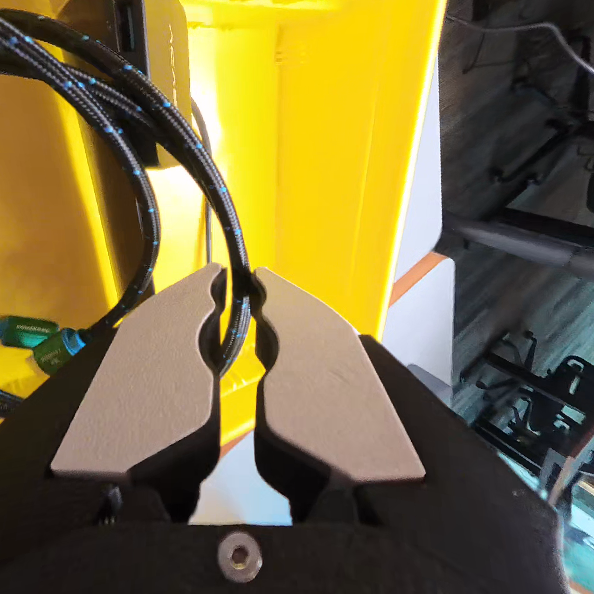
Under 5 in from the camera, the spot at (235, 108)? Answer in JSON.
Answer:
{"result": false}
I need to know if the spot at (35, 171) is closer than 10 in to the camera. Answer in JSON.
Answer:
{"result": true}
what is distance of the spot at (92, 459) to the camera
I need it in inches. Answer in JSON.
Answer:
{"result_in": 2.4}
how much deeper in the frame is the spot at (516, 98) than the spot at (113, 370)
I need it in inches. Answer in JSON.
Answer:
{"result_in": 68.8}
How far does the spot at (232, 437) lie from the point of view of this shot? I need it in inches. Answer in JSON.
Answer:
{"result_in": 8.1}
